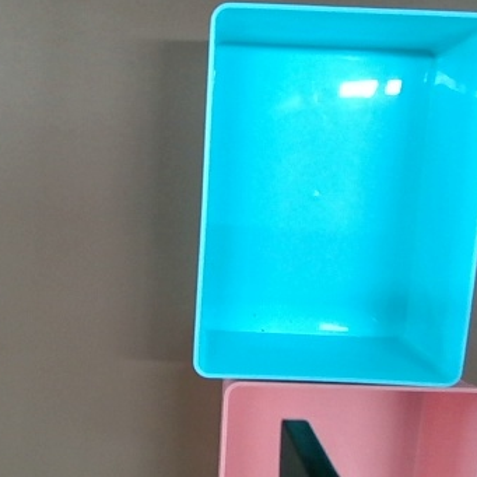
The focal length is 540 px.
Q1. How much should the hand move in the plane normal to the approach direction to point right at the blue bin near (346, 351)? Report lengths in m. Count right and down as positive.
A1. +0.201, +0.103

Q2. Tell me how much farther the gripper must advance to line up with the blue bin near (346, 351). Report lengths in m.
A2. 0.371

